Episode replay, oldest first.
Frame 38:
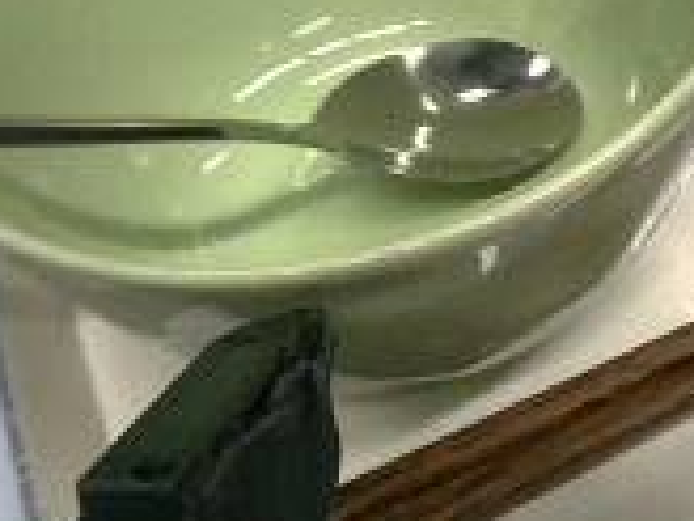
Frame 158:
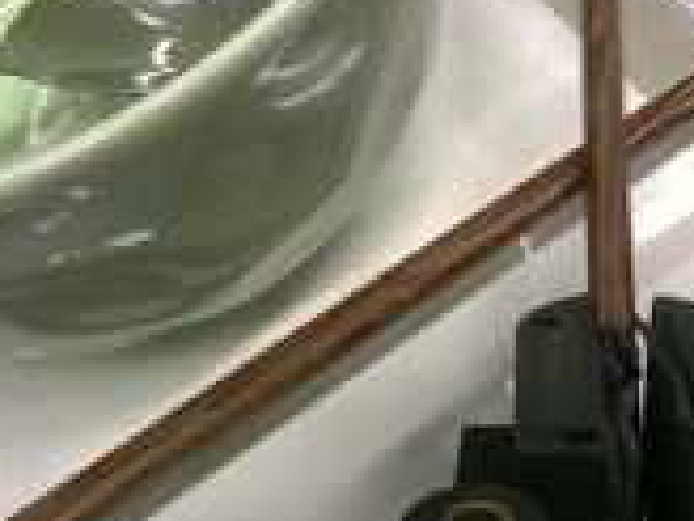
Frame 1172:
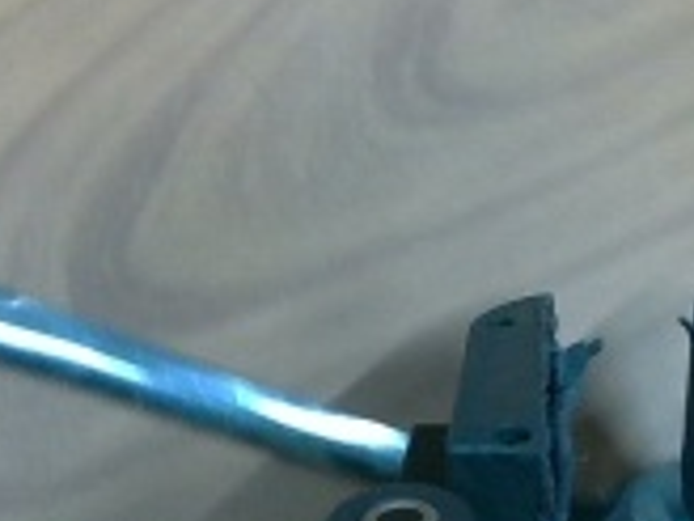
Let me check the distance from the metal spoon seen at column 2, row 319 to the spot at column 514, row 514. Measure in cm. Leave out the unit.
6.6
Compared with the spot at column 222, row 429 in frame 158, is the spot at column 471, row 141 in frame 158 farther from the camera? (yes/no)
Yes.
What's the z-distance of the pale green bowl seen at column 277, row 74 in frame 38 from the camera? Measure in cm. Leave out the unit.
19.0
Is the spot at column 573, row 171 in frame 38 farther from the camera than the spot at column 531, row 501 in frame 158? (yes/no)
Yes.
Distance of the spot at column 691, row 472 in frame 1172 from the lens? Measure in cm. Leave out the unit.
8.7
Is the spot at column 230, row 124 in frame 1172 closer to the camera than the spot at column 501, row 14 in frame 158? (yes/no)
Yes.
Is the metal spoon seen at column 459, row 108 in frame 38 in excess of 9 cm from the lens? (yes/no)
Yes.
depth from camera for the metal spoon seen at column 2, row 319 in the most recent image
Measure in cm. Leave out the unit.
11.1
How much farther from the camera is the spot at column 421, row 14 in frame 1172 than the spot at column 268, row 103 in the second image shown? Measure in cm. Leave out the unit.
3.7
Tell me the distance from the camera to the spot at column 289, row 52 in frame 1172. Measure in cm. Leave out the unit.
12.4
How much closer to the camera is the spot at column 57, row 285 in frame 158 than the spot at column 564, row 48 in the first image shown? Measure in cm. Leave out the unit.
7.7
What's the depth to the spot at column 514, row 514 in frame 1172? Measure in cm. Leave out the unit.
7.1
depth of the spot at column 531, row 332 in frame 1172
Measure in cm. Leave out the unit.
8.7
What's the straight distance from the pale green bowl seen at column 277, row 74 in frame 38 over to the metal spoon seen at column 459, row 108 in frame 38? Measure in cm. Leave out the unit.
4.1
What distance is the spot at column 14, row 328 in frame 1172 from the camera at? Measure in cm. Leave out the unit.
11.1
